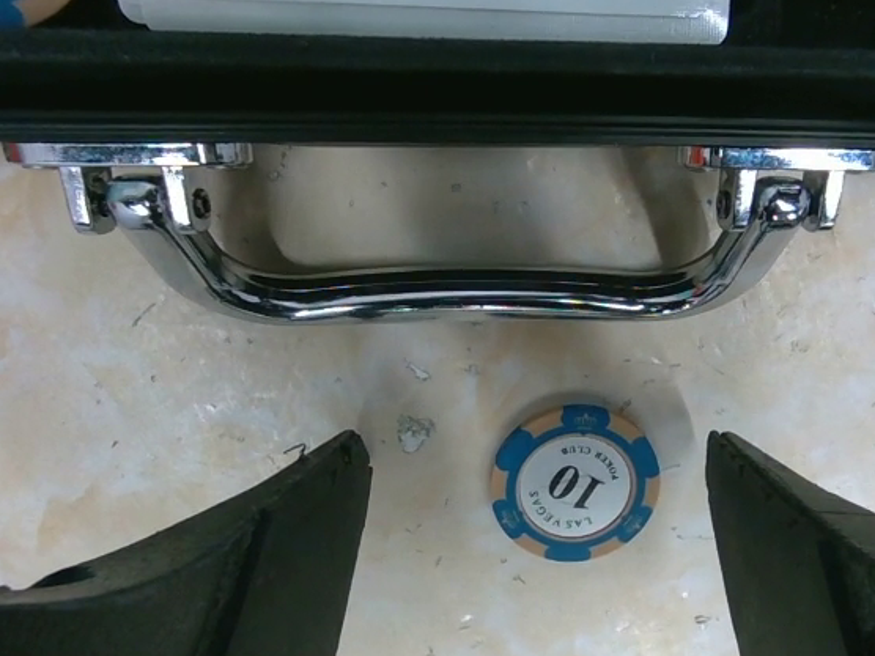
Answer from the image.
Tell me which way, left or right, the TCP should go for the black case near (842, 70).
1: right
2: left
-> 1
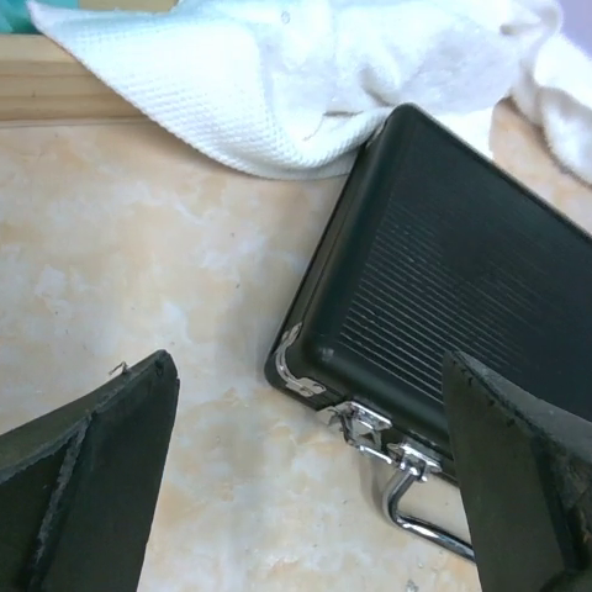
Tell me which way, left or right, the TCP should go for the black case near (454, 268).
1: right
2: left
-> 1
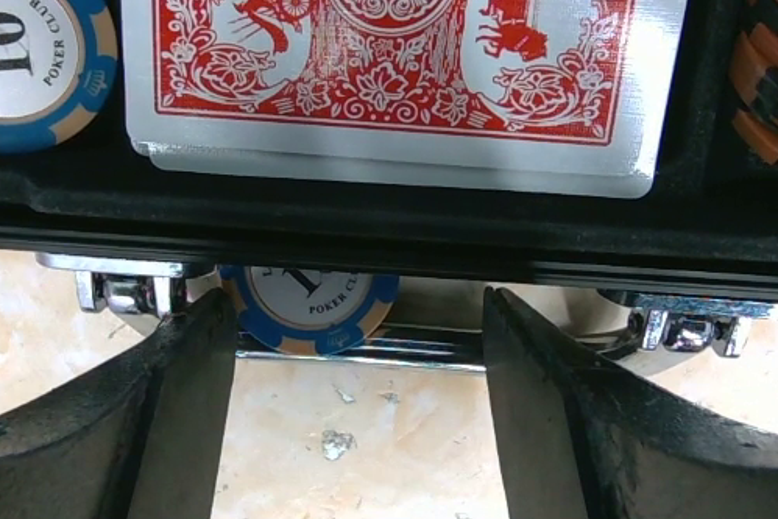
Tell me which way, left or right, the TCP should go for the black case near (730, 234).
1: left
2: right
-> 2
